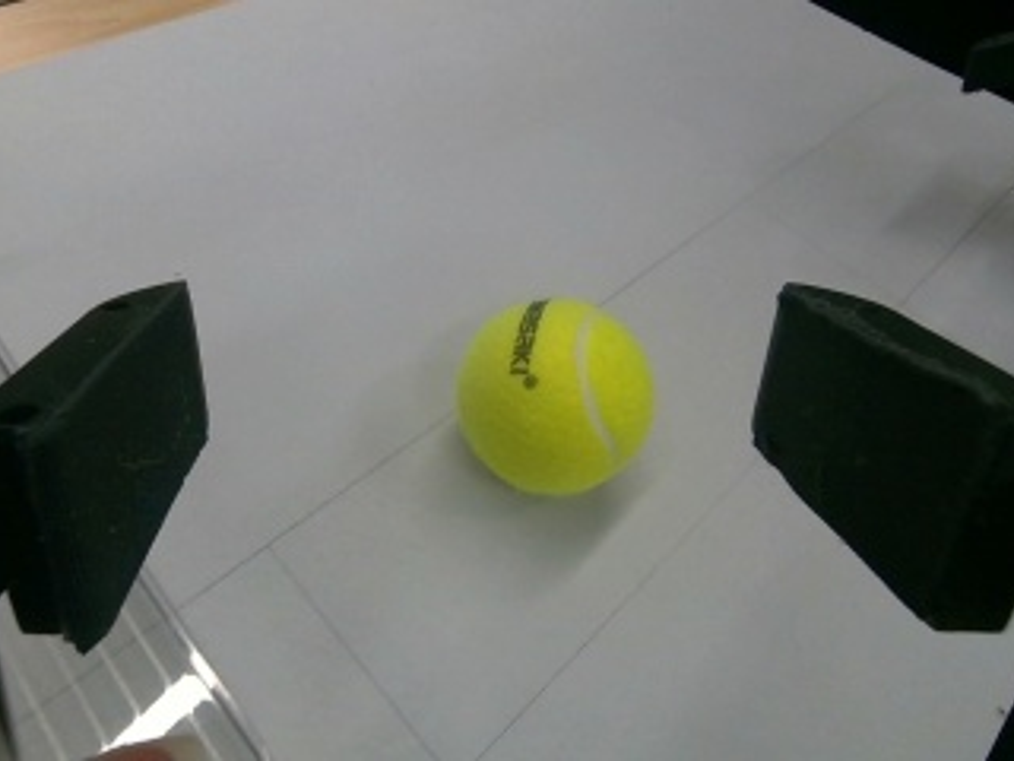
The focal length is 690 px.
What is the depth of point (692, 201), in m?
0.366
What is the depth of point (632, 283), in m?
0.324
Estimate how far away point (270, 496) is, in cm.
23.8
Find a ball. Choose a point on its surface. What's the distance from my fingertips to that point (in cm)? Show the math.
Where the fingertips would meet: at (467, 351), depth ≈ 10.8 cm
Ball: at (552, 394), depth ≈ 20.8 cm
Forward = object depth - fingertip depth = 20.8 - 10.8 = 10.0 cm
Right of the fingertips ≈ 3.0 cm
Down from the fingertips ≈ 0.9 cm
Straight-line distance = √(forward² + right² + down²) = √(10.0² + 3.0² + 0.9²) = 10.5 cm
